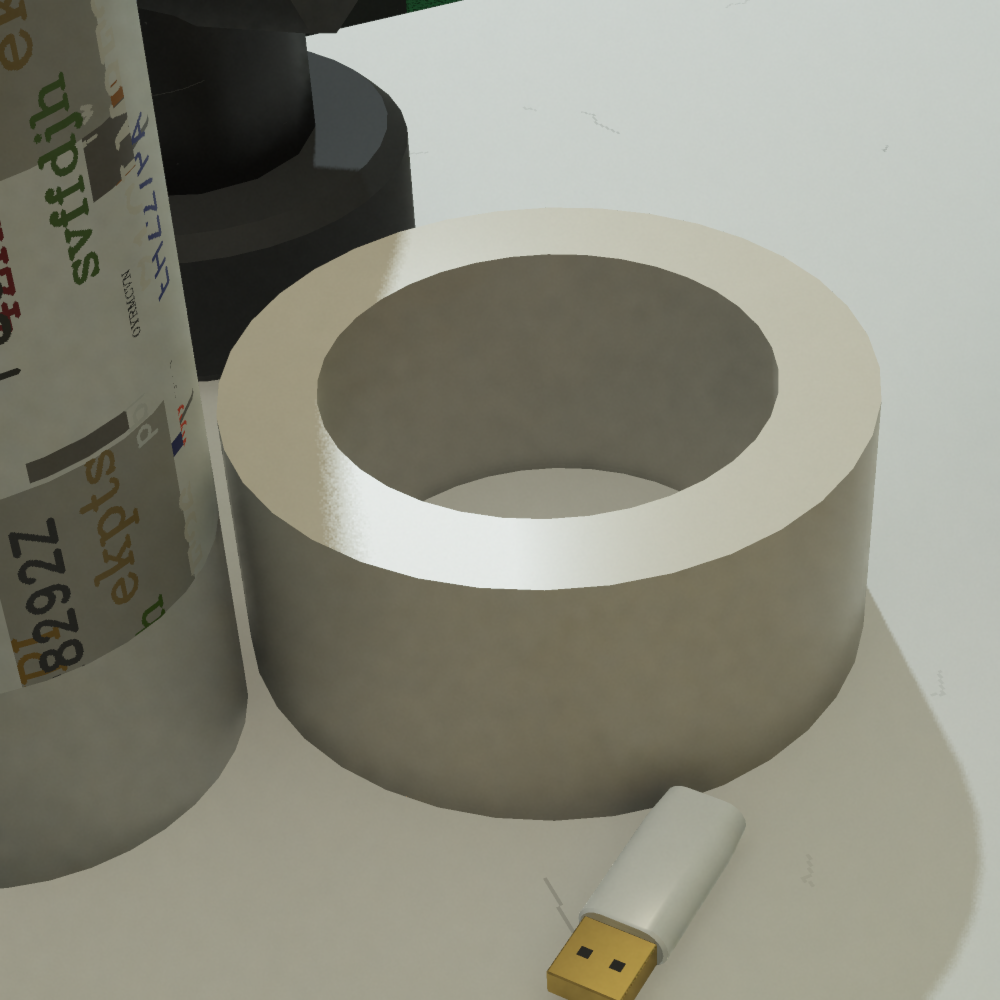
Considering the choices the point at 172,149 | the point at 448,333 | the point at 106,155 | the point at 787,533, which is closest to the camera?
the point at 106,155

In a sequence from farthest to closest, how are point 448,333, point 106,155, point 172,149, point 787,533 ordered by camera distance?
point 172,149
point 448,333
point 787,533
point 106,155

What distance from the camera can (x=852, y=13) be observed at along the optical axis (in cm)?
55.8

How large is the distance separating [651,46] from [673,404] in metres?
0.188

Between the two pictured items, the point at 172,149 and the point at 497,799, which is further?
the point at 172,149

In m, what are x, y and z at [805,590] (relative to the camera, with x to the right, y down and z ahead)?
(0.047, 0.014, 0.327)

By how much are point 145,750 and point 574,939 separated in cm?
7.3

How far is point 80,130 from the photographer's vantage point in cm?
26.9

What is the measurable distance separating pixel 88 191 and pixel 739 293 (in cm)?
13.2

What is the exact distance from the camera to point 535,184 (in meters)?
0.494

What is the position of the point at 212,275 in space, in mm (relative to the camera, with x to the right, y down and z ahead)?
(-57, -44, 417)

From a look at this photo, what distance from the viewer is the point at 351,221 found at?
1.405ft

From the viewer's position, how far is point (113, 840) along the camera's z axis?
1.085ft

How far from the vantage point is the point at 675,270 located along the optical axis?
14.64 inches

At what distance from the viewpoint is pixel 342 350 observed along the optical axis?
36.3 centimetres

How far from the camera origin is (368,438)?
38.0cm

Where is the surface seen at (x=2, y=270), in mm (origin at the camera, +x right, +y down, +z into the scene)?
(-63, -29, 268)

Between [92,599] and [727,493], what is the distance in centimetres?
9.6

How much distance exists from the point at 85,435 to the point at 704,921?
4.60 inches

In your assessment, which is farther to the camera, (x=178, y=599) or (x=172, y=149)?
(x=172, y=149)

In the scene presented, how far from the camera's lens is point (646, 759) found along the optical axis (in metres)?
0.329

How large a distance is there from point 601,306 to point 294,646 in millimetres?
90

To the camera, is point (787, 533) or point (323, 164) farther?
point (323, 164)
